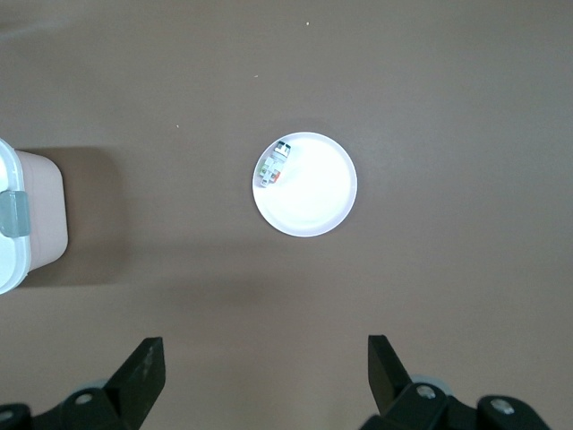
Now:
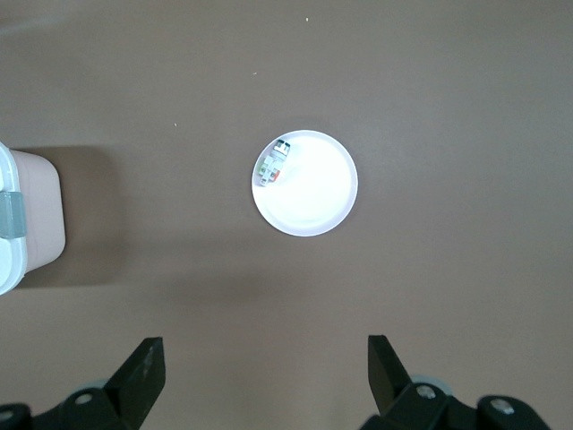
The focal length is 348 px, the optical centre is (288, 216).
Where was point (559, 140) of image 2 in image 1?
[555, 143]
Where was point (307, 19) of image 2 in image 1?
[308, 23]
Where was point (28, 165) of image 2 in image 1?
[32, 165]
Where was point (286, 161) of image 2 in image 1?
[287, 163]
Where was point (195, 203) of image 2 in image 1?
[196, 204]
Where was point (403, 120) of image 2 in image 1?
[402, 123]
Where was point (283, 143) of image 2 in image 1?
[283, 145]
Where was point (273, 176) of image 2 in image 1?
[274, 177]
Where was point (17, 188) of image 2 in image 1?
[22, 187]
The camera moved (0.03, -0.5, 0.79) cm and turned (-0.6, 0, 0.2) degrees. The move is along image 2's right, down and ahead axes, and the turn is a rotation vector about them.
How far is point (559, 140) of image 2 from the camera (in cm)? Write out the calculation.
Same point in image 1: (555, 143)
Lens distortion: small
With the camera's turn undone = (555, 143) rotated by (0.6, 0, -0.2) degrees = (555, 138)
Shift in x = 555 - 559 = -4 px, too small to triangulate
Depth ≈ 60.5 cm
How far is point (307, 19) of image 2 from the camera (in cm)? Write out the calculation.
Same point in image 1: (308, 23)
Lens distortion: small
With the camera's turn undone = (308, 23) rotated by (0.6, 0, -0.2) degrees = (307, 18)
Shift in y = 18 - 19 = -1 px, too small to triangulate
Depth ≈ 59.7 cm
